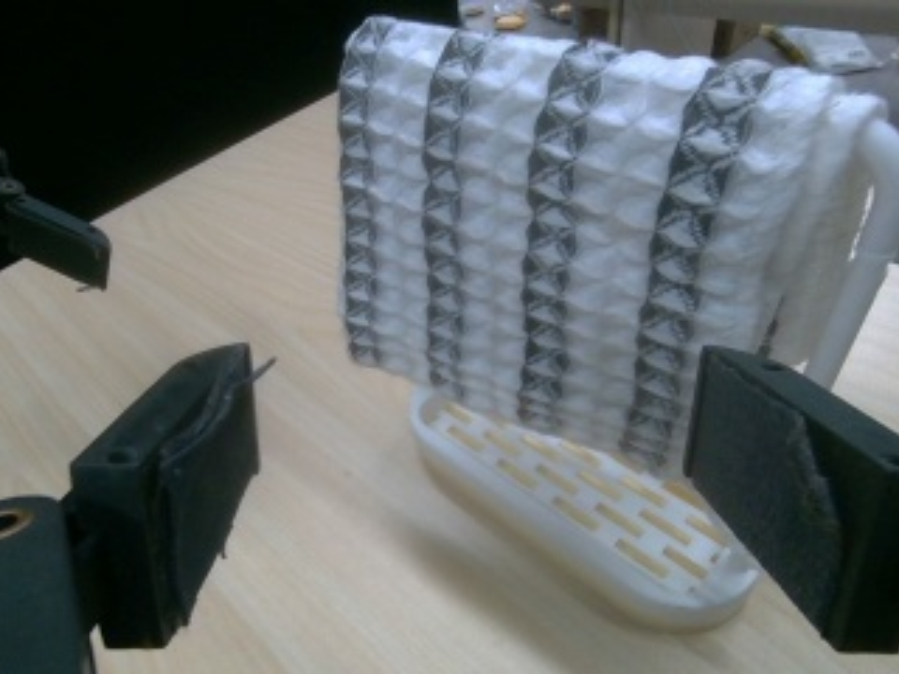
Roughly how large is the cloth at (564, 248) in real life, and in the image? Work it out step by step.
Real size: about 14.4 cm
Opposite edges: (345, 221), (836, 282)
Size in the image = sqrt((836 - 345)^2 + (282 - 221)^2) = 495 px
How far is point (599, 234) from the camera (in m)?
0.157
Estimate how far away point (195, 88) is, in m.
1.122
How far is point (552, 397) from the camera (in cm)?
19.7
